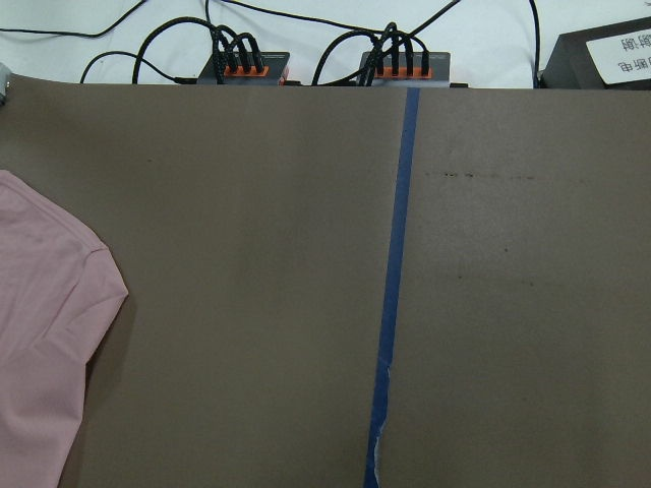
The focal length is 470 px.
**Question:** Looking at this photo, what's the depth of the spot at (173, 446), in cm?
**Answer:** 31.9

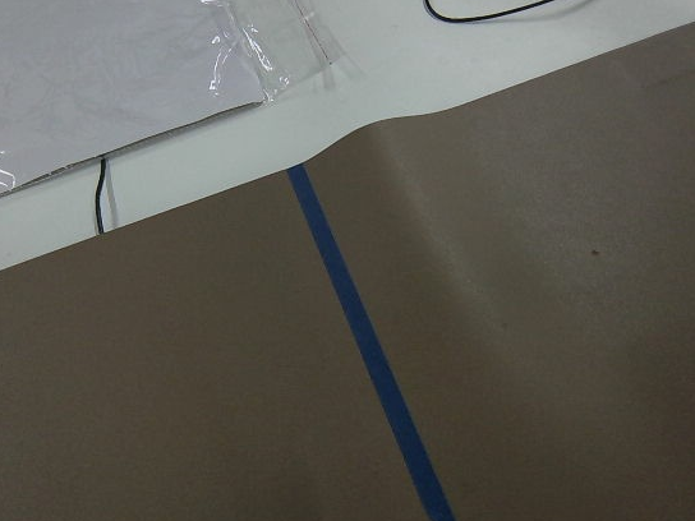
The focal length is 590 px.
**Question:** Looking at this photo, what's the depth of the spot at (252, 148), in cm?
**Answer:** 49.2

